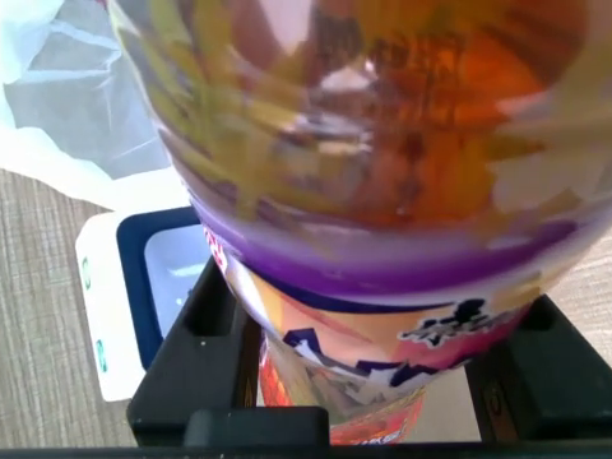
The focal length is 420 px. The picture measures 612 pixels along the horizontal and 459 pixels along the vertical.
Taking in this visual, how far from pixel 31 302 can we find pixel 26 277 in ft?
0.049

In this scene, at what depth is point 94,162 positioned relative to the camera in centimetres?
26.4

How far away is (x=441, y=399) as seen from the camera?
0.351 meters

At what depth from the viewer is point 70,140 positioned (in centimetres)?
26.0

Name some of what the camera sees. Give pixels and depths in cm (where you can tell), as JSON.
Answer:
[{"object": "bag", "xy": [47, 88], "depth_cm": 26.3}, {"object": "bottle", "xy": [403, 191]}, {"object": "scanner", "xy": [143, 306], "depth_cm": 21.0}]

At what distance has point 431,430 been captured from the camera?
0.336 m

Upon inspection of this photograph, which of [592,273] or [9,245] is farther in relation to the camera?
[592,273]

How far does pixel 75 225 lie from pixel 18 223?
2.9 cm

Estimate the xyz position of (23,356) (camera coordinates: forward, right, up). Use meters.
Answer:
(0.228, -0.154, -0.069)

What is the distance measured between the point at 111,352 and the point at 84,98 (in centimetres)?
16.7

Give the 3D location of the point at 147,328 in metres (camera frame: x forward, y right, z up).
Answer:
(0.207, -0.078, -0.049)

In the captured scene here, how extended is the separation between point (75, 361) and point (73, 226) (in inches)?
3.16

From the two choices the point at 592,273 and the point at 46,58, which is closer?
the point at 46,58

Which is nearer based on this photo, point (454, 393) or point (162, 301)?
point (162, 301)

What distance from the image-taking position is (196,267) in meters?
0.226

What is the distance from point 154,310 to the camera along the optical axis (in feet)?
0.696

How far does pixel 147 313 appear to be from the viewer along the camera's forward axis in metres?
0.210

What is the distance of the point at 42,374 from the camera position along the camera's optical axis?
0.754 ft
